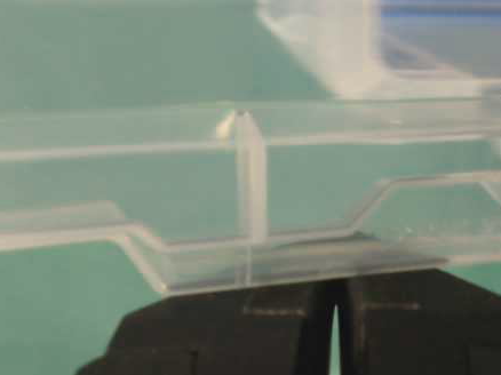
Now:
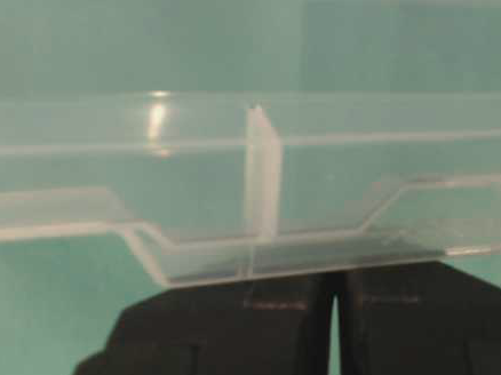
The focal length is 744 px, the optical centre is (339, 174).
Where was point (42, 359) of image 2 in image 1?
out of view
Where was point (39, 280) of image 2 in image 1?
out of view
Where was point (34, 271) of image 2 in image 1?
out of view
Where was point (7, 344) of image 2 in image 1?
out of view
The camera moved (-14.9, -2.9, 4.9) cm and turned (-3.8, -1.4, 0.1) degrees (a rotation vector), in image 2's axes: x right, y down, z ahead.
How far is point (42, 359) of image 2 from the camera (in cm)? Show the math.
Same point in image 1: out of view, so can't triangulate
Depth: about 30.7 cm
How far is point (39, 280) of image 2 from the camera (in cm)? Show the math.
Same point in image 1: out of view, so can't triangulate
Depth: about 29.6 cm
